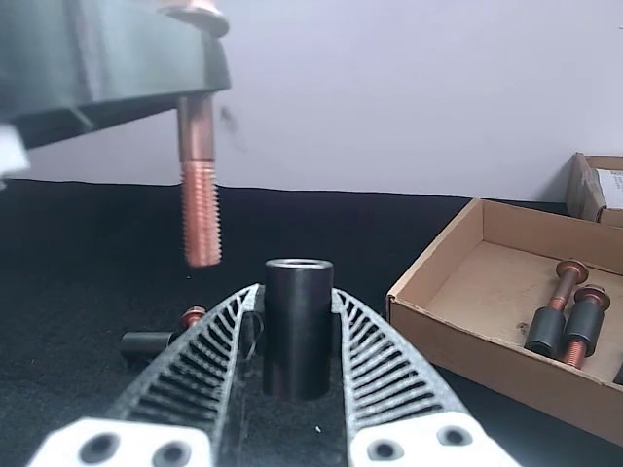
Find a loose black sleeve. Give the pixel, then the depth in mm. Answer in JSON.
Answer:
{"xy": [147, 342], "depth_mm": 298}

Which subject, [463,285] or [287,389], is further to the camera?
[463,285]

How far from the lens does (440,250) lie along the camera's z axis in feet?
1.011

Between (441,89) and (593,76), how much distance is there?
0.121 m

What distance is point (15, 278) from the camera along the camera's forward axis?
41.4cm

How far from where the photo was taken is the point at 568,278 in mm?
309

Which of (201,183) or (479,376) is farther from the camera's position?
(479,376)

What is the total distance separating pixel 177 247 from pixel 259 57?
206 mm

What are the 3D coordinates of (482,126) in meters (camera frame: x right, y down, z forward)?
(0.163, -0.094, 0.415)

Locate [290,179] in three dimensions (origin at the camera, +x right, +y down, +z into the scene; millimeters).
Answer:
(-19, -55, 506)

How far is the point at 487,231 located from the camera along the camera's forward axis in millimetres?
368

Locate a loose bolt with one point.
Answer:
(192, 315)

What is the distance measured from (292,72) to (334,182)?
0.124 m

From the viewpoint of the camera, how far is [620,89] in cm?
36.5

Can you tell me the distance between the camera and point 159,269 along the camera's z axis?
0.397m

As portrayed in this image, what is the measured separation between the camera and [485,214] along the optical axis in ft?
1.191

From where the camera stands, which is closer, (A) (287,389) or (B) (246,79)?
(A) (287,389)

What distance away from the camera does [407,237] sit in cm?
39.6

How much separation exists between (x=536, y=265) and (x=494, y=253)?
0.031m
